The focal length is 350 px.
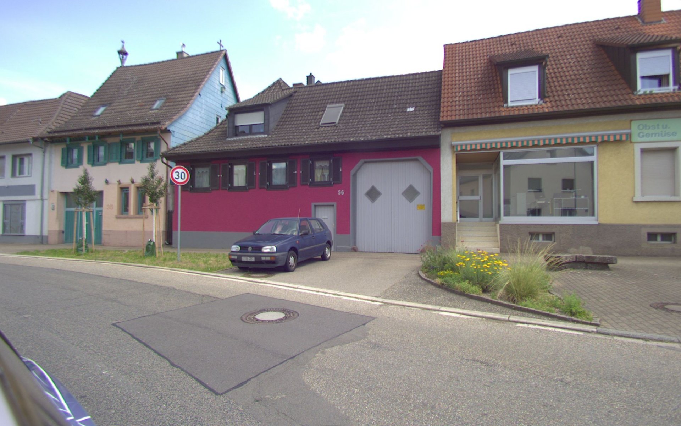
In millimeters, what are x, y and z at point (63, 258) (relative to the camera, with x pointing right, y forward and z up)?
(-10529, 13714, -1747)

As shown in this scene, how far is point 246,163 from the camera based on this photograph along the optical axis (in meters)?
16.2

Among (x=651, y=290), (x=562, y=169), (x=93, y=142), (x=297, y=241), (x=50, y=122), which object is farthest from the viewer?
(x=50, y=122)

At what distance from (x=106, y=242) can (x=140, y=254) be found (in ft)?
17.6

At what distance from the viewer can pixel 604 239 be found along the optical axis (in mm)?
11550

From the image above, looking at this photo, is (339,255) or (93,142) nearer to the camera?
(339,255)

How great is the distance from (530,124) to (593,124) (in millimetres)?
1879

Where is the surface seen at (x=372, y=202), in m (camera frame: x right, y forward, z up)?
(1.53, 14.50, 0.37)

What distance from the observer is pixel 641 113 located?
37.3 ft

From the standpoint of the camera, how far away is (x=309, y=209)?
15188mm

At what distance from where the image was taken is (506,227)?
12554 millimetres

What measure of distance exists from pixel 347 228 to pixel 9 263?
12.1 m

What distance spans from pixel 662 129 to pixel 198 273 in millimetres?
14729

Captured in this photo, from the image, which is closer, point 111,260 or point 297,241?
point 297,241

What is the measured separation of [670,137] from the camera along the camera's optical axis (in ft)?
36.5

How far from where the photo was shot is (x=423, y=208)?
45.5 ft

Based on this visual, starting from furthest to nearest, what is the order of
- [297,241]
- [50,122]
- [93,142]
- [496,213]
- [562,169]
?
[50,122], [93,142], [562,169], [496,213], [297,241]

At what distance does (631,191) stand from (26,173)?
30.2 metres

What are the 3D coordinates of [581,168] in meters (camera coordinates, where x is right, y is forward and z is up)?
(10.74, 15.45, 1.82)

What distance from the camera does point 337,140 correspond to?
14.4 m

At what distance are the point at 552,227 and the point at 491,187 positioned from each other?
4.79 m

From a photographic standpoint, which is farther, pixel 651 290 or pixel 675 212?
pixel 675 212

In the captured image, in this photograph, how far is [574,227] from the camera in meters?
11.9
